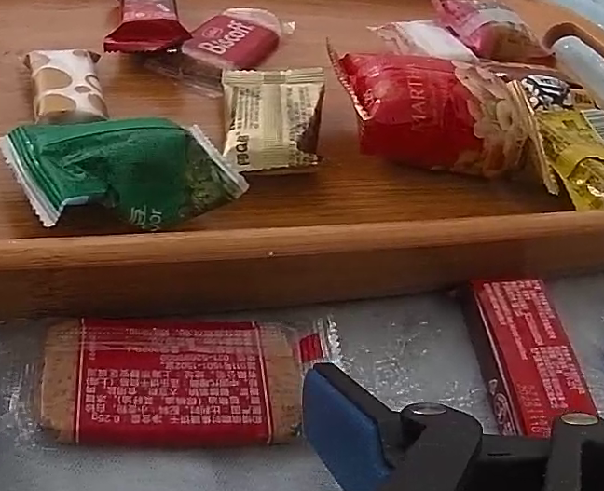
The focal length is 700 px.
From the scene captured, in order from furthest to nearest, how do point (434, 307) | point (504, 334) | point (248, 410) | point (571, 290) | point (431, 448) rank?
point (571, 290), point (434, 307), point (504, 334), point (248, 410), point (431, 448)

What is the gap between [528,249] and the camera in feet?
0.725

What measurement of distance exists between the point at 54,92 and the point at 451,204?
14.8 centimetres

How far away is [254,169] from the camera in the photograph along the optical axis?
232mm

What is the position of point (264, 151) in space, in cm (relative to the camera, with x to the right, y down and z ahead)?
(-1.2, -3.1, 23.2)

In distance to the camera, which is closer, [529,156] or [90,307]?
[90,307]

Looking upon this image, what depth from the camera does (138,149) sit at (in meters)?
0.195

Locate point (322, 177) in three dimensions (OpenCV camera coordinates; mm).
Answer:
(8, -24, 248)

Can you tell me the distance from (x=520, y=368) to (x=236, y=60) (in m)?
0.177

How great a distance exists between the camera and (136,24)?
274 mm

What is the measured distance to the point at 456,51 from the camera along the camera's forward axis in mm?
319

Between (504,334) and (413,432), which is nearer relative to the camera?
(413,432)

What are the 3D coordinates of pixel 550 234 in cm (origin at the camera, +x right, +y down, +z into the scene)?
(8.3, -0.3, 22.1)

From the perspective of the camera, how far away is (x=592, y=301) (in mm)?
237

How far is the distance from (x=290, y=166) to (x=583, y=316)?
0.379 ft

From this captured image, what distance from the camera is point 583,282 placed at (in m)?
0.244

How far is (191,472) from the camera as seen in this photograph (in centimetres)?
15.6

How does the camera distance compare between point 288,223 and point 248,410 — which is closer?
point 248,410

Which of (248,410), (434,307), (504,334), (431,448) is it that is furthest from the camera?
(434,307)

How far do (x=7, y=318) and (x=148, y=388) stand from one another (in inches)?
1.74

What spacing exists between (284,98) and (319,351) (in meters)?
0.110

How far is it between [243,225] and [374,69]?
8.1 cm

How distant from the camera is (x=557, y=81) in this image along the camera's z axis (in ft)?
1.051
